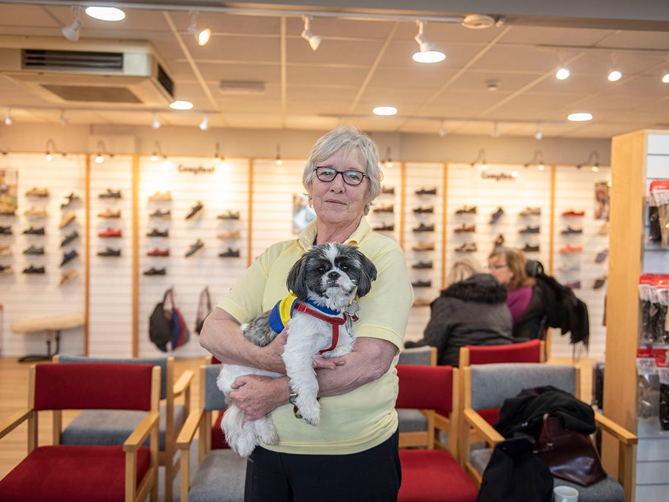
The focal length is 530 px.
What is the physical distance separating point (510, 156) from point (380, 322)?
7.07 m

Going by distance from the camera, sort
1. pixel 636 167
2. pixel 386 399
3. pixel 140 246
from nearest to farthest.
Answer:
pixel 386 399 < pixel 636 167 < pixel 140 246

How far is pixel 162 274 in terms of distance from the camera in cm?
729

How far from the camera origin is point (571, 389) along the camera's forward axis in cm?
317

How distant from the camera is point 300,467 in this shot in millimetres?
1503

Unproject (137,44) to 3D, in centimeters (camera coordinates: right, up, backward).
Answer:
(-149, 157, -399)

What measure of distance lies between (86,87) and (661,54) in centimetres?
461

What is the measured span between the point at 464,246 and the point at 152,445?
5669 millimetres

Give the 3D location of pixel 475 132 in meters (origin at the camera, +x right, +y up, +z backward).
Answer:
(2.02, 1.70, -7.58)

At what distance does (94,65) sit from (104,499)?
3055mm

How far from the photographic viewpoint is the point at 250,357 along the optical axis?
1525 mm

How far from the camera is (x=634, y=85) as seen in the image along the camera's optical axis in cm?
492

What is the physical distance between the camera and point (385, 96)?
220 inches

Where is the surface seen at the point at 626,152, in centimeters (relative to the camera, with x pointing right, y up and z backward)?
(168, 57, -304)

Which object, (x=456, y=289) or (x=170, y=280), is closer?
(x=456, y=289)

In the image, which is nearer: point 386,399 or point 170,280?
point 386,399

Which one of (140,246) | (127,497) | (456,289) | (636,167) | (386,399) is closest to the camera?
(386,399)

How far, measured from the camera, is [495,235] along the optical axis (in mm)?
7721

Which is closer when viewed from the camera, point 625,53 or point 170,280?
point 625,53

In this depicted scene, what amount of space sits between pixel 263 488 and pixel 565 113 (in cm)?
592

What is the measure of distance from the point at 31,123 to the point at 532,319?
681cm

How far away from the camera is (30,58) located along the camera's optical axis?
3.91 meters

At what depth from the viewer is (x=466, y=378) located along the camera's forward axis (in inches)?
118
